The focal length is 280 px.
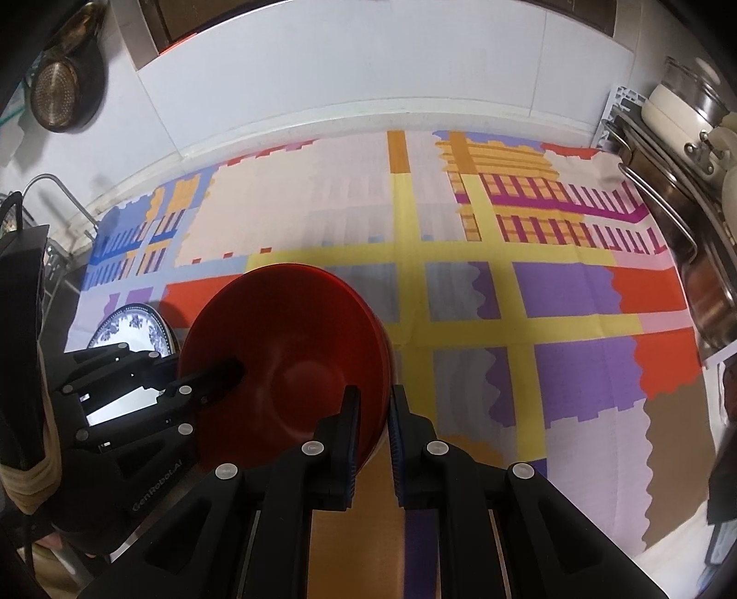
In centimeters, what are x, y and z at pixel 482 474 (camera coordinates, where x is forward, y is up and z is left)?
(6.8, -4.5, -3.2)

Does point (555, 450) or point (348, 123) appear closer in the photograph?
point (555, 450)

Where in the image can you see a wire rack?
(72,199)

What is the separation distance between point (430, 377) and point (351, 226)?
0.561 ft

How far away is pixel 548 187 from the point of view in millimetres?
293

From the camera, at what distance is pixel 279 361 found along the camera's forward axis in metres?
0.168

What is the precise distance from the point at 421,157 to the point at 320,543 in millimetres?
423

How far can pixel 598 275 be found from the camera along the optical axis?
0.232 metres

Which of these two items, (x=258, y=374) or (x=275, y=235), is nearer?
(x=258, y=374)

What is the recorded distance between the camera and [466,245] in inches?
10.23

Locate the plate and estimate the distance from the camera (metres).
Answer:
[129, 329], 0.235 metres

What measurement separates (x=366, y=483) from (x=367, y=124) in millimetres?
426

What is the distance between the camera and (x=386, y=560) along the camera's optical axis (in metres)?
0.148

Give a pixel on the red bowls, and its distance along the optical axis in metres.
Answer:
(285, 349), 0.167 metres

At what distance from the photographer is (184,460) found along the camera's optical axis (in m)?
0.084

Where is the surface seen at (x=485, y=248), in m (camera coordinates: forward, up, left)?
(0.257, 0.067, -0.110)

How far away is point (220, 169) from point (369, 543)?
51.0cm

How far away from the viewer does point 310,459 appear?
0.071 meters

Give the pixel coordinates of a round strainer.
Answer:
(60,92)

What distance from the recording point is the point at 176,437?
0.284ft

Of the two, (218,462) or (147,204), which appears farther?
(147,204)
